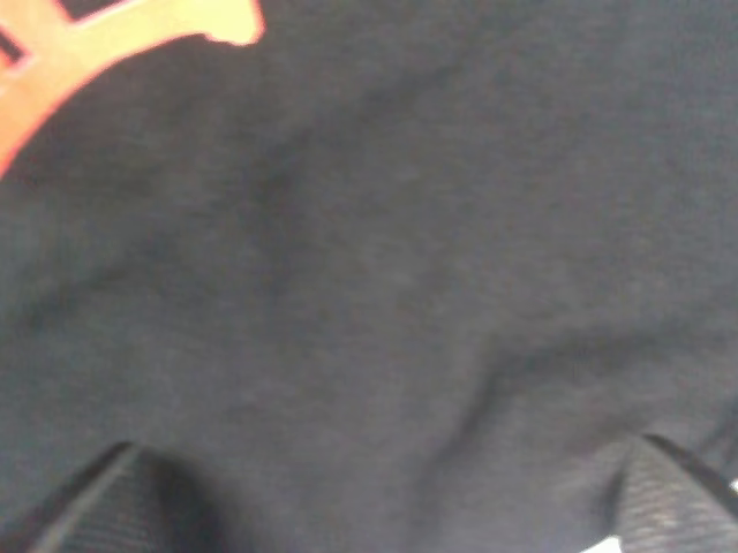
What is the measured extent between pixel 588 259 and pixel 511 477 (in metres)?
0.04

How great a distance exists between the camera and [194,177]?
0.11 meters

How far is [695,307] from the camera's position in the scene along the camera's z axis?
0.372ft

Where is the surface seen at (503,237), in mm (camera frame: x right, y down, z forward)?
(21, -7, 114)

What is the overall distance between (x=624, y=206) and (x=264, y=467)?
7.6 cm

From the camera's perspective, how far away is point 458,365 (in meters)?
0.12

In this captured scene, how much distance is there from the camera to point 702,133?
10.7 cm

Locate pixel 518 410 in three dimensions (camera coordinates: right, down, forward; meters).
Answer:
(0.025, 0.022, 0.120)

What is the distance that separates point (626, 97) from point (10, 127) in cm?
9.5

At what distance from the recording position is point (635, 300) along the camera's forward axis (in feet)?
0.37

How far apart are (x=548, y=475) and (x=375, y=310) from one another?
0.04m

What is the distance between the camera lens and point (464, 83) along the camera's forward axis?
108 millimetres

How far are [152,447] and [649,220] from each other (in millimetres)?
93

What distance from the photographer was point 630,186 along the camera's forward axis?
0.361 ft

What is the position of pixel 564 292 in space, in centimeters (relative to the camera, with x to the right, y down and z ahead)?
(3.1, 0.2, 11.4)

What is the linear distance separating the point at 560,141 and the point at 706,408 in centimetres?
5.0

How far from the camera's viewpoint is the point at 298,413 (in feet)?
0.41

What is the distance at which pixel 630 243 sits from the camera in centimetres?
11.2
